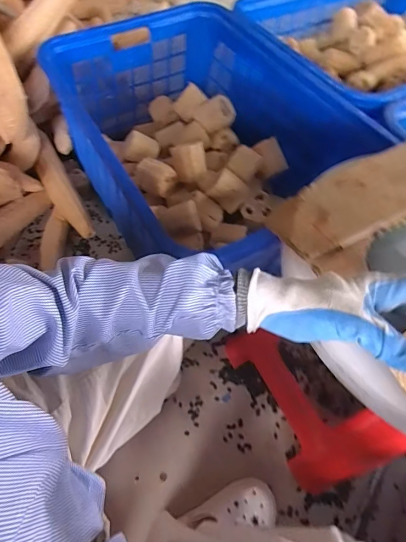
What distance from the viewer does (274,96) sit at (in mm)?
1172

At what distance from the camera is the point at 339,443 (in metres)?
0.712

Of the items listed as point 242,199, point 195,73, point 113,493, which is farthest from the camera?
point 195,73

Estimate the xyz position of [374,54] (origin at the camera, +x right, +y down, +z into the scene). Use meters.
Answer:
(0.529, -0.688, 1.293)

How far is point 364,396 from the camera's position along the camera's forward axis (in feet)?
1.558

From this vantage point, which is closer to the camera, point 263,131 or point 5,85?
point 5,85

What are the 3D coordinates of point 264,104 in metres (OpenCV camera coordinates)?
(0.179, -0.513, 1.196)

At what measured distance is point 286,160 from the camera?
110.4cm

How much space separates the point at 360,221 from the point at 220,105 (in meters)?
0.683

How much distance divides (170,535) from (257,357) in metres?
0.515

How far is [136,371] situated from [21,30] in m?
1.029

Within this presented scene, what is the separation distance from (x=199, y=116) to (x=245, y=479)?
0.951 metres

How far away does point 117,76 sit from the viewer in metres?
1.179

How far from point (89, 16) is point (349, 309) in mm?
2092

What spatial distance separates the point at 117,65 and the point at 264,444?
114.1cm

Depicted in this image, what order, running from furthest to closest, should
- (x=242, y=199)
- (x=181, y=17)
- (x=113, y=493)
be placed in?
(x=181, y=17) → (x=242, y=199) → (x=113, y=493)

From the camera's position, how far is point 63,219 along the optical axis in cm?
110.3

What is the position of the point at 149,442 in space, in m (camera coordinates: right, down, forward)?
(-0.125, 0.383, 0.847)

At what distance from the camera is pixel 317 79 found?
100.4cm

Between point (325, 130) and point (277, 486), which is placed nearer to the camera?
point (277, 486)

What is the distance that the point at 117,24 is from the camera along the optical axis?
3.444ft

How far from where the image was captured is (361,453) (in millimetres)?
687

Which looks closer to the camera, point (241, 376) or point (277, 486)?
point (277, 486)
